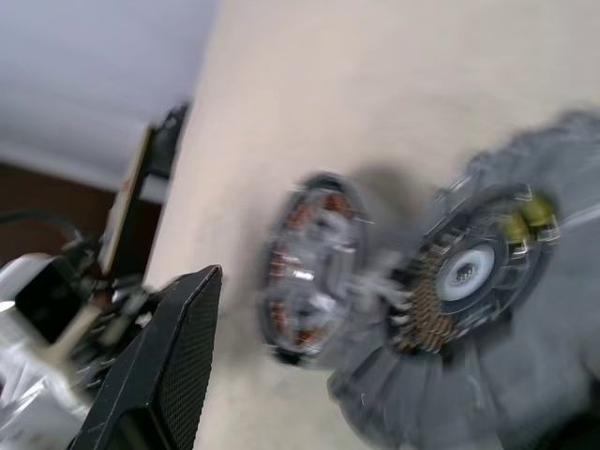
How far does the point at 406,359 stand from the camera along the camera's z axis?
10.2 centimetres

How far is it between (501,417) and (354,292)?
0.185 feet

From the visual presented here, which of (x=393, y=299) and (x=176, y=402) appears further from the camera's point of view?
(x=393, y=299)

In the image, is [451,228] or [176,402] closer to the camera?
[176,402]

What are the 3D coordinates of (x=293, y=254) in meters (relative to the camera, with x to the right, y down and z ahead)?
(0.000, 0.014, 0.164)

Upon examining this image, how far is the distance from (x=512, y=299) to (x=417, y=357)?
0.03m

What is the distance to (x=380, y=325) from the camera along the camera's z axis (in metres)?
0.12

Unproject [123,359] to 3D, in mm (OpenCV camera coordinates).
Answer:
(-33, 26, 70)

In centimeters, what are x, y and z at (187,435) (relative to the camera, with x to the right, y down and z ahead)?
(-2.1, 4.1, 7.1)

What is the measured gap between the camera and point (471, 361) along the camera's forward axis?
0.09 meters

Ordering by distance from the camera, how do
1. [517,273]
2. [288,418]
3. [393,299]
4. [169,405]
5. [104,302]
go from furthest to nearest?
[104,302] > [288,418] > [393,299] > [517,273] > [169,405]

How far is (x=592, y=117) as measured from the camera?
8.3 cm

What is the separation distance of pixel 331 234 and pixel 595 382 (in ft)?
0.30

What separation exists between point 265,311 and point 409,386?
0.08 metres

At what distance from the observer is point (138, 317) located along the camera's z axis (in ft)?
0.72

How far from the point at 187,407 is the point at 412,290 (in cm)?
7.3

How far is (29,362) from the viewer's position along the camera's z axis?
0.20m

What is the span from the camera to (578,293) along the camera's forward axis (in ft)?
0.24

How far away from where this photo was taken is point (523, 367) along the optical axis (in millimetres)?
79

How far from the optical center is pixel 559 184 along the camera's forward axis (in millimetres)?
84

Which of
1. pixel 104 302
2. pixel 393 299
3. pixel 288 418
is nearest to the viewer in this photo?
pixel 393 299

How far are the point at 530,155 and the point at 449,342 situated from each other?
52 mm

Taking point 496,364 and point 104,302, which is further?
point 104,302
